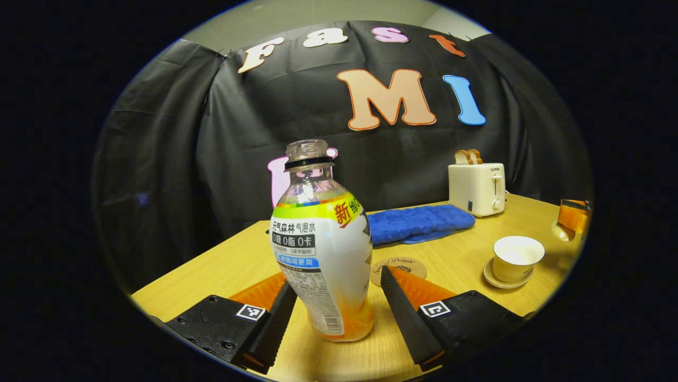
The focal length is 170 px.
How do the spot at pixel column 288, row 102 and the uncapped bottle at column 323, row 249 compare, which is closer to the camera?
the uncapped bottle at column 323, row 249
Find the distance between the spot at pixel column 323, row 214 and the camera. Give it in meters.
approximately 0.080m
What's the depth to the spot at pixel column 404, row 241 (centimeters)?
approximately 31.5cm
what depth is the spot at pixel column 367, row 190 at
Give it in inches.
approximately 23.9in
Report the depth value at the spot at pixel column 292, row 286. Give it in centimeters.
approximately 9.4cm
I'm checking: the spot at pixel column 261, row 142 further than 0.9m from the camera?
no
